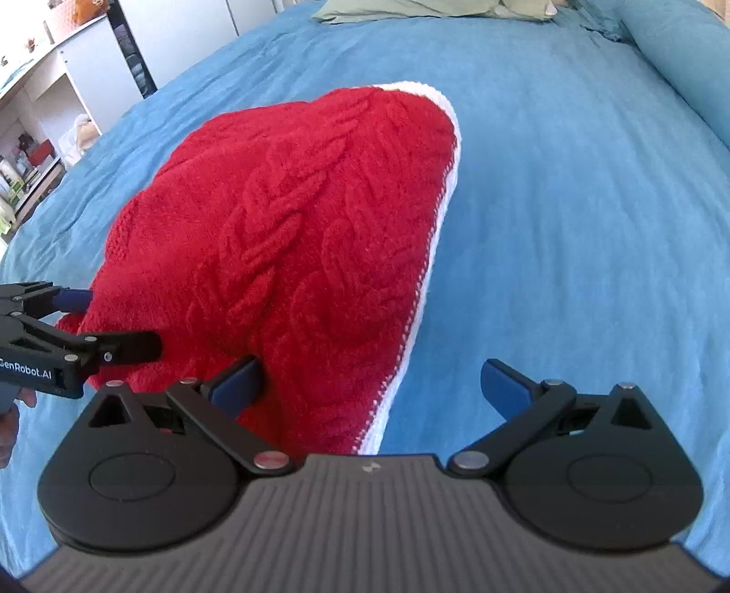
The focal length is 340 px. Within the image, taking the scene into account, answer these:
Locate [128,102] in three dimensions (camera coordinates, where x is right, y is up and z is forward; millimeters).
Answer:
(-699, 542, 678)

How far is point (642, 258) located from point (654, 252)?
2.0 cm

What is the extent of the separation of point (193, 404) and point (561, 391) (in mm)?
100

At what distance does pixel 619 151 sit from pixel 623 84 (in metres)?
0.271

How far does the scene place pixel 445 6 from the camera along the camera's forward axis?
0.625 m

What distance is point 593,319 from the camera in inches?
7.65

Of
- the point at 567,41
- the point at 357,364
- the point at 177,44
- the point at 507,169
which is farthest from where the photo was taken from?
the point at 177,44

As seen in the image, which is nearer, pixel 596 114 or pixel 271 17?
pixel 596 114

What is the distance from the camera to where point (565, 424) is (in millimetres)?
78

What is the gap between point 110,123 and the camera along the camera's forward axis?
64.7cm

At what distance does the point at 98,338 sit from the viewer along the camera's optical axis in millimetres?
134

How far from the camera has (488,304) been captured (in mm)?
217

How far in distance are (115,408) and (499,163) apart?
33.5cm

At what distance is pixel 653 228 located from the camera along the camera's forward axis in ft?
0.733

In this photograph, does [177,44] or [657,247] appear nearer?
[657,247]

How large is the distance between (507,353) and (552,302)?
5.1 cm

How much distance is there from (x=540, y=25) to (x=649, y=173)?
64.6 cm

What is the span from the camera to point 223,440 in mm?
63

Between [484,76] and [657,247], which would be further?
[484,76]

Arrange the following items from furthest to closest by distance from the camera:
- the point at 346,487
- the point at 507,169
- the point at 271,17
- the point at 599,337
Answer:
1. the point at 271,17
2. the point at 507,169
3. the point at 599,337
4. the point at 346,487

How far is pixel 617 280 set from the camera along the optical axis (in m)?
0.206

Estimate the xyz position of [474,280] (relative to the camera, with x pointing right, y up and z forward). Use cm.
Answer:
(7.2, 0.7, 22.9)

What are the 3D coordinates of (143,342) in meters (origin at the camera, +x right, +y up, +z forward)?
(-0.125, -0.029, 0.155)
